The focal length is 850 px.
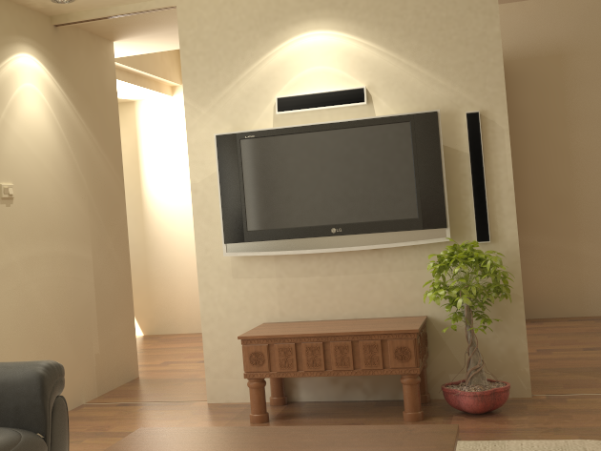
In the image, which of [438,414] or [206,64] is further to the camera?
[206,64]

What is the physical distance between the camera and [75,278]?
565 cm

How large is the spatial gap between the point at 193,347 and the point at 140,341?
895mm

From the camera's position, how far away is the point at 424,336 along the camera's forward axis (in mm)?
4828

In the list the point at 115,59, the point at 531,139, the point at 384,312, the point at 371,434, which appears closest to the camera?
the point at 371,434

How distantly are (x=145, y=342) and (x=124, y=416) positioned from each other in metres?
3.23

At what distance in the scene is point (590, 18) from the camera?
7.84 meters

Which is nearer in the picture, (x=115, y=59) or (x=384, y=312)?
(x=384, y=312)

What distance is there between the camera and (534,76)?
7.97 m

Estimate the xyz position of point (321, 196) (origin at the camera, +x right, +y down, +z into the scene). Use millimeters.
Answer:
(127, -171, 5051)

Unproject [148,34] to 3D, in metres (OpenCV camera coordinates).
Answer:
(-1.15, -1.45, 6.34)

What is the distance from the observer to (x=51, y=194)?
5.41 meters

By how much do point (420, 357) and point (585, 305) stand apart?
12.8 ft

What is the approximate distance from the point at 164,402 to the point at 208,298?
761mm

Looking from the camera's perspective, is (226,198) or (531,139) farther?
(531,139)

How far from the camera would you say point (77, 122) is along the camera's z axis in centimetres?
583

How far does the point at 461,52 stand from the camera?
16.2 feet

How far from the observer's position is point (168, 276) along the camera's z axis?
29.2ft

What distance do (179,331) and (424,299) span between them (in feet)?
15.2

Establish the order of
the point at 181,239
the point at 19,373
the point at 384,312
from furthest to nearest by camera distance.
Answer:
the point at 181,239, the point at 384,312, the point at 19,373

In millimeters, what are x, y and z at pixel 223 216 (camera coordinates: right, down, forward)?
(-474, -53, 5197)

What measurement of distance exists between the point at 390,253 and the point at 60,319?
216 cm

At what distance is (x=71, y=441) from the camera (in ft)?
15.3
